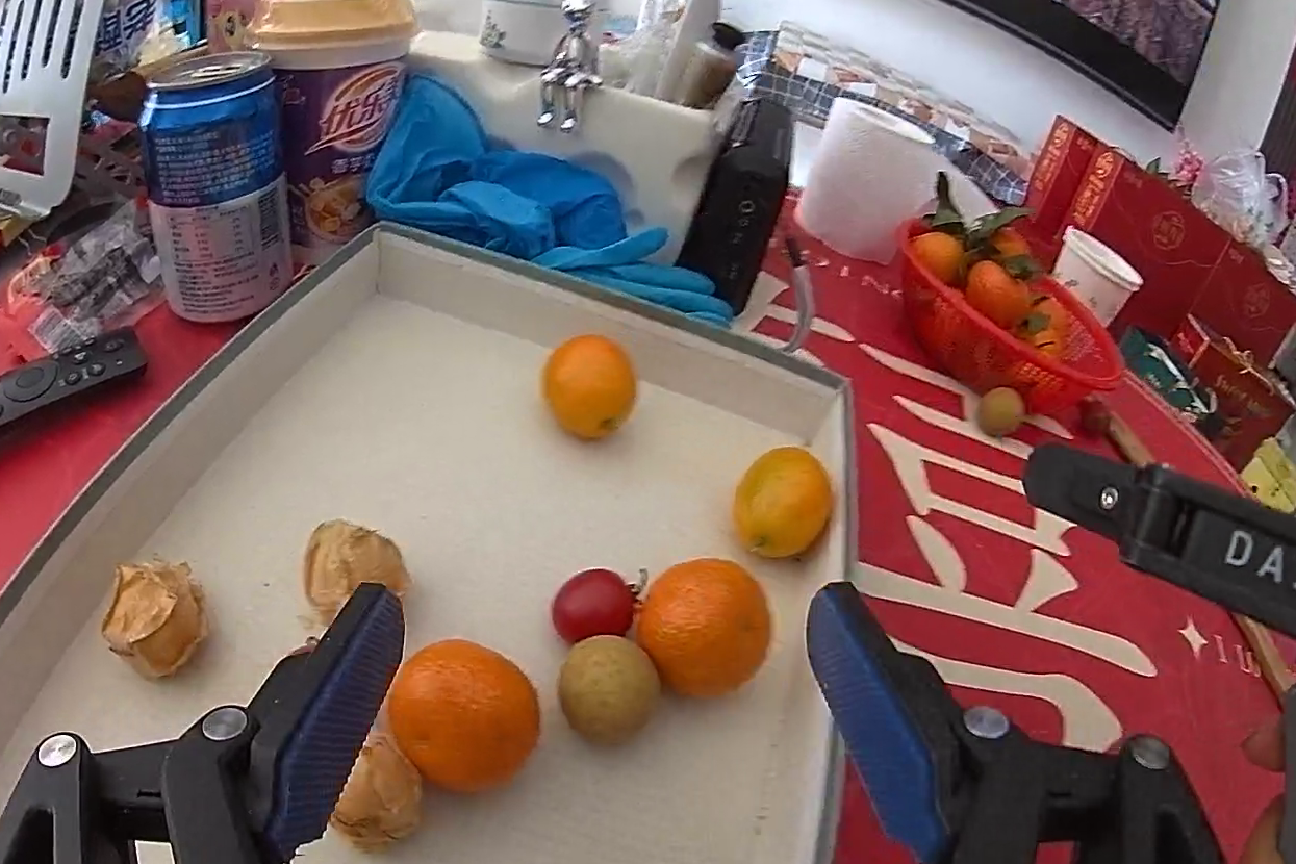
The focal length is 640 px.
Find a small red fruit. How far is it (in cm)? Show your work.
Position in the image: (593, 605)
Edge pixels: (551, 612), (637, 597)
Apparent size = √((637 − 551)² + (612 − 597)²) = 87 px
Real size ≈ 2.3 cm
Distance = focal length × real size ÷ apparent size = 640 × 2.3 ÷ 87 = 16.9 cm
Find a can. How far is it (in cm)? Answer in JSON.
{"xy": [211, 111], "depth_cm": 18.6}
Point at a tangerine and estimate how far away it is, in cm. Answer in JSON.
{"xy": [460, 708], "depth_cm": 12.4}
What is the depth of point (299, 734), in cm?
6.9
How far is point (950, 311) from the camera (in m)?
0.303
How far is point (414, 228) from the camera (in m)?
0.252
